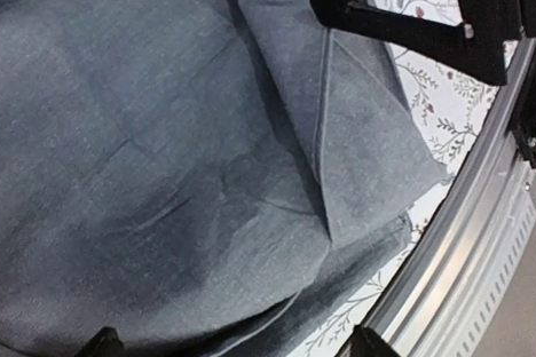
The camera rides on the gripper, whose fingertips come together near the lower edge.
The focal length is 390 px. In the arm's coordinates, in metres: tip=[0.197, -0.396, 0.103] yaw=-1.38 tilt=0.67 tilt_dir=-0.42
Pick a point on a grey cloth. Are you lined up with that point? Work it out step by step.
Grey cloth: pixel (128, 139)
Where the gripper would land, going straight down: (182, 298)
Offset right in the image ~ -0.013 m
Offset up in the image ~ 0.066 m
Image right, in the arm's axes = (cos(yaw), sin(yaw)) = (cos(-1.38), sin(-1.38)) = (0.190, -0.982)
Image up, in the arm's axes = (-sin(yaw), cos(yaw)) = (0.982, 0.190)
Move = offset right * image right + offset up * image up = -0.013 * (0.190, -0.982) + 0.066 * (0.982, 0.190) = (0.062, 0.025) m
Goal = tip + move = (0.197, -0.396) + (0.062, 0.025) = (0.259, -0.371) m
Distance to move = sqrt(0.062**2 + 0.025**2) = 0.067 m
Lined up (within 0.02 m)? 0.067 >= 0.02, so no
